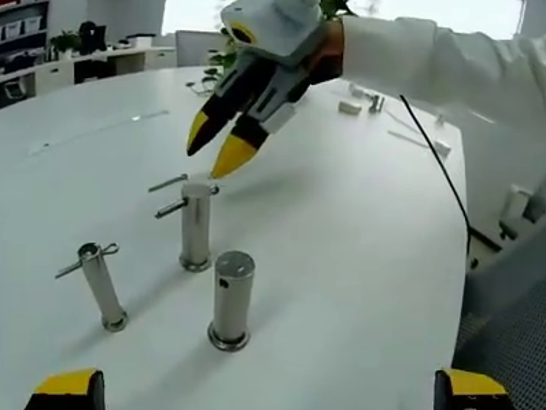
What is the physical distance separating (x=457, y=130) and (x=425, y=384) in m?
1.648

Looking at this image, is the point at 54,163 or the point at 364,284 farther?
the point at 54,163

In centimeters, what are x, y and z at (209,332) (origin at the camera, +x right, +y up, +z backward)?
(-4.0, -8.0, -16.8)

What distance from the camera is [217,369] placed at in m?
0.149

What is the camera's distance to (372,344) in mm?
182

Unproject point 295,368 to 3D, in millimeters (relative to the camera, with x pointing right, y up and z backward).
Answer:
(15, -100, -159)

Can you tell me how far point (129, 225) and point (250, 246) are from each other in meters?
0.113

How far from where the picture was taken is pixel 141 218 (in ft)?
0.832

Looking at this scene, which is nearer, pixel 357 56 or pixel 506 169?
pixel 357 56

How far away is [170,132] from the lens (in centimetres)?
44.9

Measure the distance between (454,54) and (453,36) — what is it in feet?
0.077

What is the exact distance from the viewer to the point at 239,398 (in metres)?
0.136

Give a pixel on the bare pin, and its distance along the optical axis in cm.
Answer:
(232,300), 14.0 cm

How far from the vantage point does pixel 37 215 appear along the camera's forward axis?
22.7cm

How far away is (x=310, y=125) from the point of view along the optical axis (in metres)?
0.615

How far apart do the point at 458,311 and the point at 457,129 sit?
1605 mm

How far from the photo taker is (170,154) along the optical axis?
37.9 centimetres
